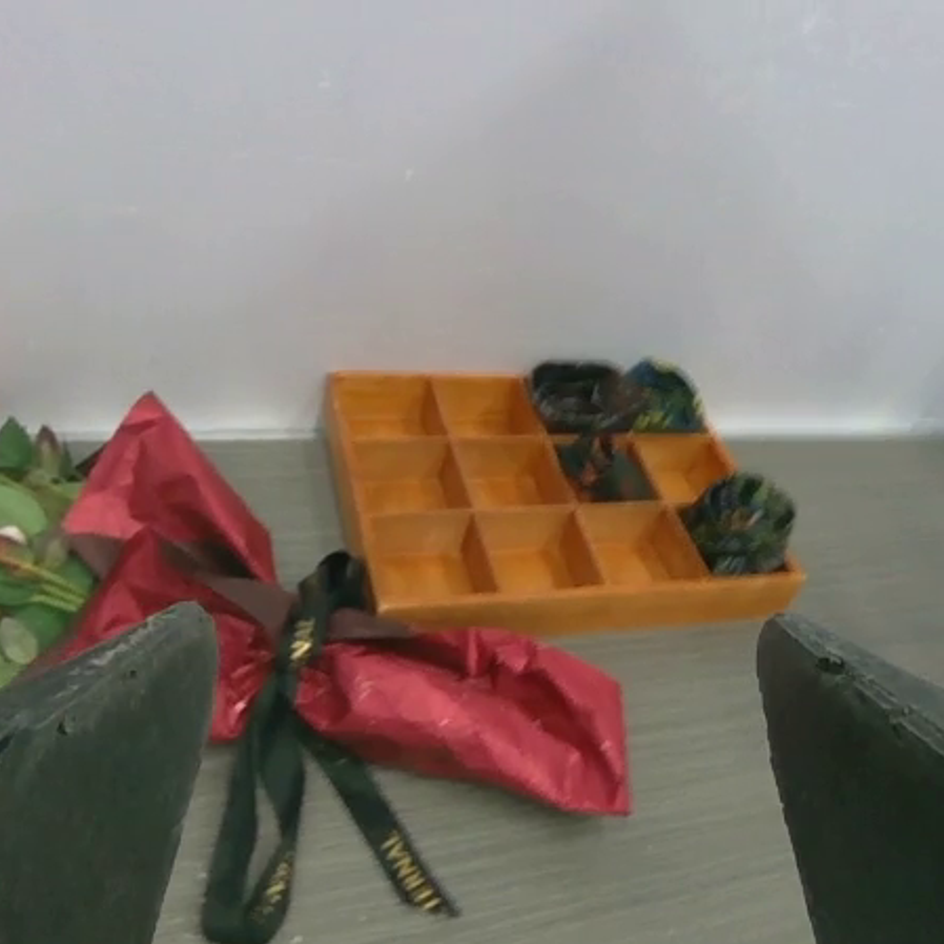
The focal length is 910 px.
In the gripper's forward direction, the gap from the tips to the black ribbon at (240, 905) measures 65 mm.
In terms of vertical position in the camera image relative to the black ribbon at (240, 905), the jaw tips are further up.
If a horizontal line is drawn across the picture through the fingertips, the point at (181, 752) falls below it.
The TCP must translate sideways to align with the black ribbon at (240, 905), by 133 mm left.
